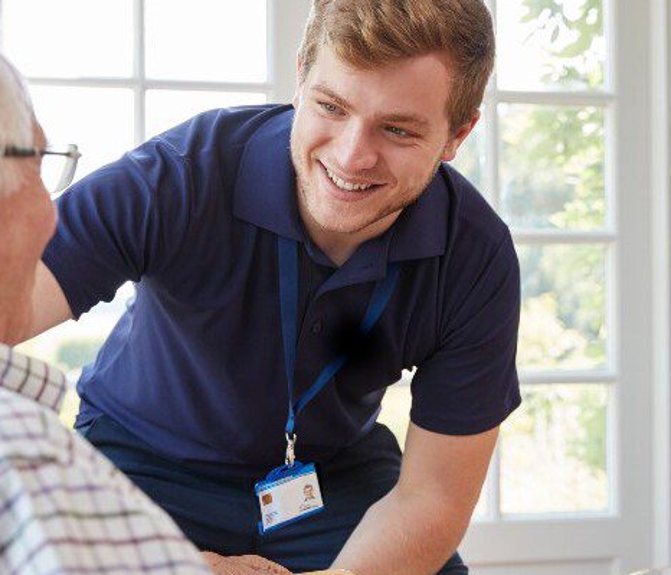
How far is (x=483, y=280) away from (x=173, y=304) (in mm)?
498

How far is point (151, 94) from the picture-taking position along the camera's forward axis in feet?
10.7

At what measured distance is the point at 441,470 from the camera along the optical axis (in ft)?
7.10

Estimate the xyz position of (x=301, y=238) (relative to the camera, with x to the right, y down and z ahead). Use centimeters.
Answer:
(-5, -8, 207)

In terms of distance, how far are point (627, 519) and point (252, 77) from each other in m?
1.53

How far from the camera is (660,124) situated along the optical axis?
3.57 metres

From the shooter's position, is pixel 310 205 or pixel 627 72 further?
pixel 627 72

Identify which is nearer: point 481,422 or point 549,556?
point 481,422

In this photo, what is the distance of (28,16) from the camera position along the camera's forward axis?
3213 millimetres

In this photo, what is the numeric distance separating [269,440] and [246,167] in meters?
0.44

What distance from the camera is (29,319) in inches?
46.1

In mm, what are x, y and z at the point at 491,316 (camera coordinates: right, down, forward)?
(253, 47, 2159)

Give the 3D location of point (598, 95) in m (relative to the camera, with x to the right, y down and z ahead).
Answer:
(0.70, -0.51, 3.58)

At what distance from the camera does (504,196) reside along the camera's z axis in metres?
3.52

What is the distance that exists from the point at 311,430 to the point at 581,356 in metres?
1.58

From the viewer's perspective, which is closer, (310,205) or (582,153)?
(310,205)

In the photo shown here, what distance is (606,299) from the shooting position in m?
3.59

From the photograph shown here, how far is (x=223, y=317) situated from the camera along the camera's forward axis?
2.08 meters

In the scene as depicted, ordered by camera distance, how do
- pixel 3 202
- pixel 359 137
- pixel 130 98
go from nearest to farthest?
pixel 3 202, pixel 359 137, pixel 130 98

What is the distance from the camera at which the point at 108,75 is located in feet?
10.7

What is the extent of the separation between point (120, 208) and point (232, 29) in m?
1.45

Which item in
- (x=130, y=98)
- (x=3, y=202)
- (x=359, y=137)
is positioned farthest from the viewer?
(x=130, y=98)

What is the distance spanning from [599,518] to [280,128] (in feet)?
5.98
